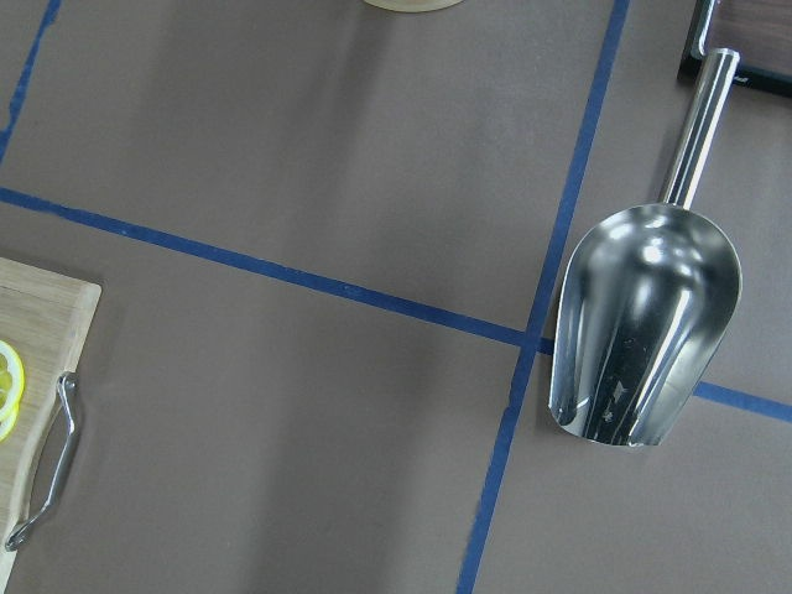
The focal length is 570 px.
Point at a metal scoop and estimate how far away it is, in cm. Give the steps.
Location: (652, 281)
Edge pixels: (606, 219), (740, 286)
Apparent size = √((740 - 606)² + (286 - 219)²) = 150 px
True size ≈ 8.3 cm
Distance from the camera = focal length × true size / apparent size = 570 × 8.3 / 150 = 31.5 cm
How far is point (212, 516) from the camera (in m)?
0.37
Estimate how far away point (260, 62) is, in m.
0.40
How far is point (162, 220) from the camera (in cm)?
39.5
